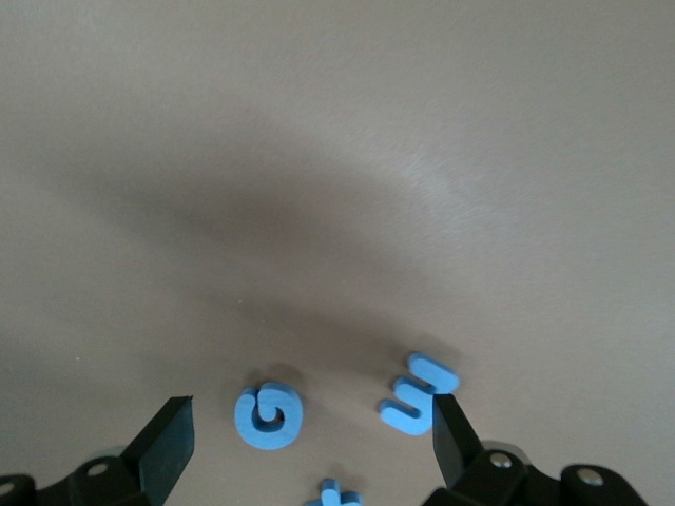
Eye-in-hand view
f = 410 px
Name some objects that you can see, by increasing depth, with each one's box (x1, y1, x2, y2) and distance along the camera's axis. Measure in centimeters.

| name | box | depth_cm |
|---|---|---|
| blue number | [379, 352, 460, 435] | 18.9 |
| blue number | [234, 382, 303, 450] | 19.1 |

